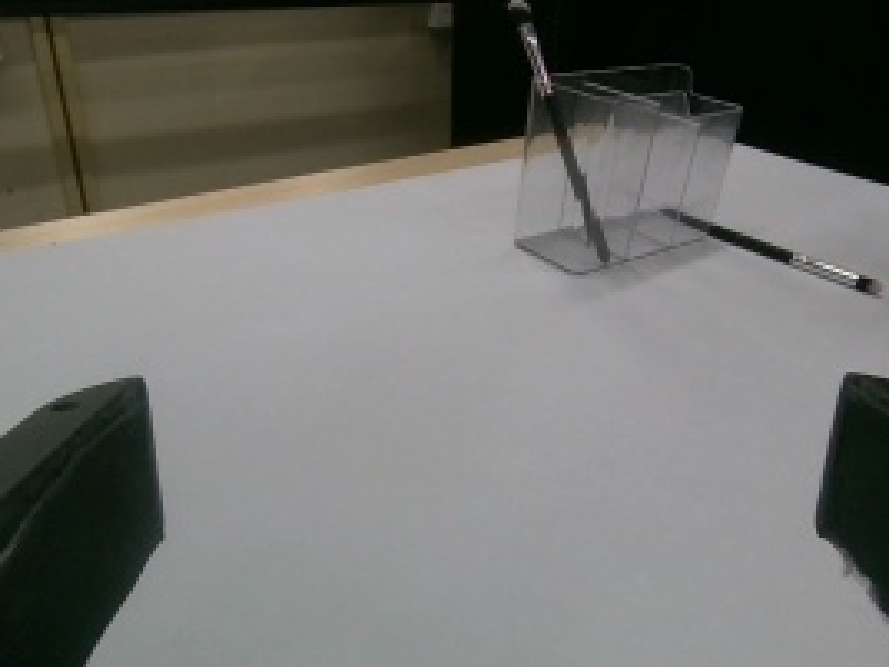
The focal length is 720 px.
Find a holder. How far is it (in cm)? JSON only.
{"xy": [651, 134], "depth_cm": 39.3}
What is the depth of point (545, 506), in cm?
25.6
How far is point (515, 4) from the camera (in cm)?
39.5
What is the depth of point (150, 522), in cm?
8.5
